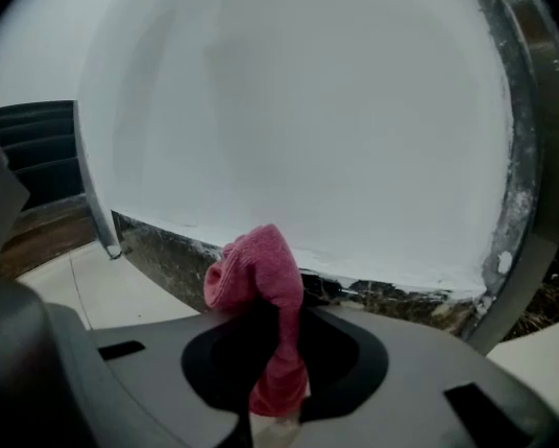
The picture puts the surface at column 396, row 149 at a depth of 3 in.
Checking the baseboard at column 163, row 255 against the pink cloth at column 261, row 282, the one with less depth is the pink cloth.
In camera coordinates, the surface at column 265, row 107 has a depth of 4 in.
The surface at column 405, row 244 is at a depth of 4 in.
